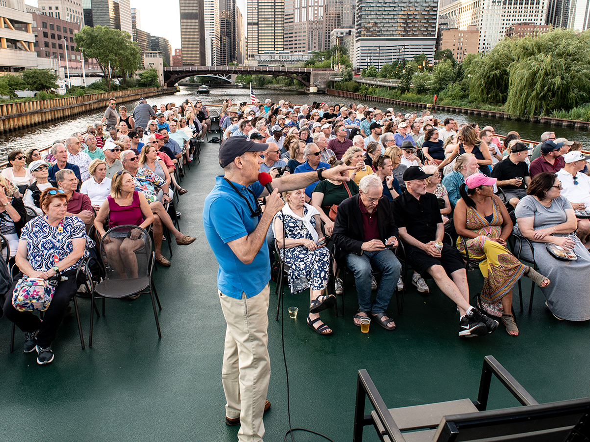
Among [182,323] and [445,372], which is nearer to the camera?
[445,372]

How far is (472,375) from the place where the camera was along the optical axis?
306cm

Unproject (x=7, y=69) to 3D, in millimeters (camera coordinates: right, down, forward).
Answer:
(-37183, -19559, 52866)

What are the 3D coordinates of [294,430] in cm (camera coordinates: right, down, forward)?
(-1, 123, 252)

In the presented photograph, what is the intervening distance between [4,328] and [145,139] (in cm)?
457

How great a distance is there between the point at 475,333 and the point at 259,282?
2039 mm

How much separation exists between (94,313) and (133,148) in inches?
155

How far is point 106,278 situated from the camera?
3684 millimetres

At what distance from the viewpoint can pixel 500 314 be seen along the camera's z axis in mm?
3752

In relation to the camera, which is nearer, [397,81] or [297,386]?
[297,386]

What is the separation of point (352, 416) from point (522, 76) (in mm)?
27535

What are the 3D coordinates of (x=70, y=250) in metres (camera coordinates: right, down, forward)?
(-1.87, 0.24, 3.44)

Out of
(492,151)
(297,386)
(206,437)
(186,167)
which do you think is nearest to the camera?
(206,437)

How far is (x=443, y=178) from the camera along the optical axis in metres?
5.22

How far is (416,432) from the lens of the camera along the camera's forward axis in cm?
191

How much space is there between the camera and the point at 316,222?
4.03 metres

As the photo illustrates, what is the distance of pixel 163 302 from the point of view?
13.3ft

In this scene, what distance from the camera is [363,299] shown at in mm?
3736

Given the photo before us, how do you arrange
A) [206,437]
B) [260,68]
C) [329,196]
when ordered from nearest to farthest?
[206,437], [329,196], [260,68]

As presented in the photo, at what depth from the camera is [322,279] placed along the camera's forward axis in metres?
3.67

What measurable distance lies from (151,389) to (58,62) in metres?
85.8

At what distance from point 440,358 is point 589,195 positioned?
315cm

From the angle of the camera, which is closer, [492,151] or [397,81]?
[492,151]
